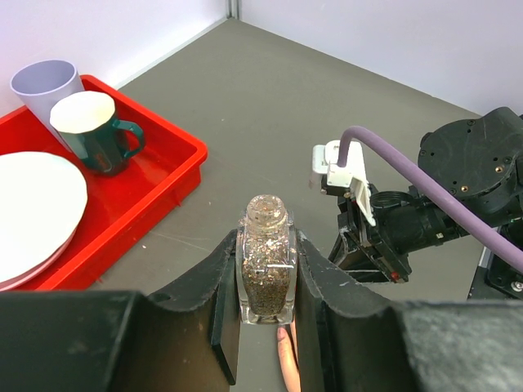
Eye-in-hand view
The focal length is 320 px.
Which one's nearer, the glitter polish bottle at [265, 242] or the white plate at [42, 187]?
The glitter polish bottle.
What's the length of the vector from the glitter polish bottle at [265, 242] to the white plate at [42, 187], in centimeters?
47.9 cm.
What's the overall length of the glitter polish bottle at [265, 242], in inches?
1.8 in.
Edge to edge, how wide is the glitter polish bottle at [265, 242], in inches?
0.8 in.
